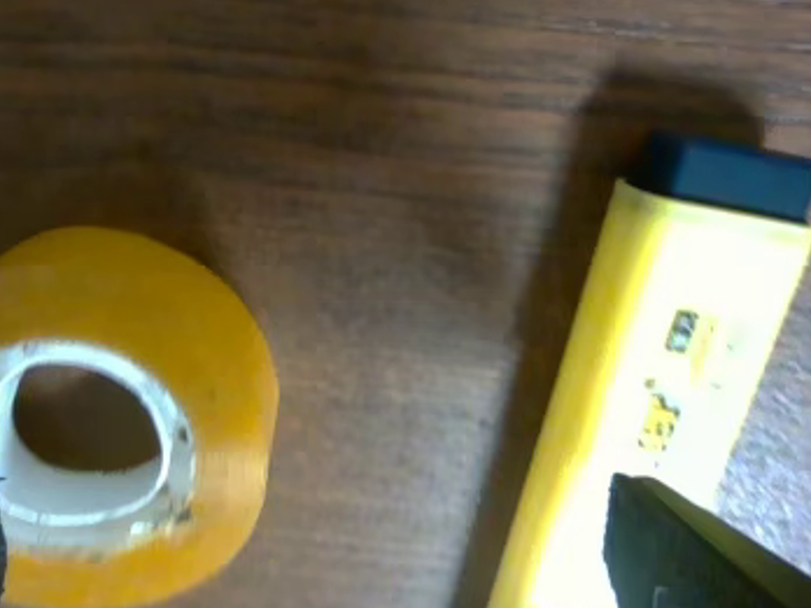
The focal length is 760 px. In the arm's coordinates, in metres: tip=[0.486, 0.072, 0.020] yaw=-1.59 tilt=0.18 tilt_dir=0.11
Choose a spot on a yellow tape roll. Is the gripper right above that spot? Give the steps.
Yellow tape roll: pixel (92, 299)
Spot straight below the gripper: (314, 411)
Gap right in the image ~ -0.028 m
Gap up in the image ~ 0.024 m
Image right, in the arm's axes = (cos(yaw), sin(yaw)) = (cos(-1.59), sin(-1.59)) = (-0.019, -1.000)
Image up, in the arm's axes = (-sin(yaw), cos(yaw)) = (1.000, -0.019)
Move = gap right * image right + gap up * image up = -0.028 * (-0.019, -1.000) + 0.024 * (1.000, -0.019) = (0.025, 0.028) m
Goal = tip + move = (0.486, 0.072) + (0.025, 0.028) = (0.511, 0.100) m
Length of the move = sqrt(0.025**2 + 0.028**2) = 0.038 m
Lined up (within 0.02 m)? 0.038 >= 0.02, so no
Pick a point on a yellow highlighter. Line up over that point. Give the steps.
Yellow highlighter: pixel (707, 234)
Spot straight below the gripper: (314, 411)
Gap right in the image ~ 0.050 m
Gap up in the image ~ 0.033 m
Image right, in the arm's axes = (cos(yaw), sin(yaw)) = (cos(-1.59), sin(-1.59)) = (-0.019, -1.000)
Image up, in the arm's axes = (-sin(yaw), cos(yaw)) = (1.000, -0.019)
Move = gap right * image right + gap up * image up = 0.050 * (-0.019, -1.000) + 0.033 * (1.000, -0.019) = (0.032, -0.051) m
Goal = tip + move = (0.486, 0.072) + (0.032, -0.051) = (0.518, 0.021) m
Length of the move = sqrt(0.032**2 + (-0.051)**2) = 0.060 m
Already lined up (within 0.02 m)? 0.060 >= 0.02, so no
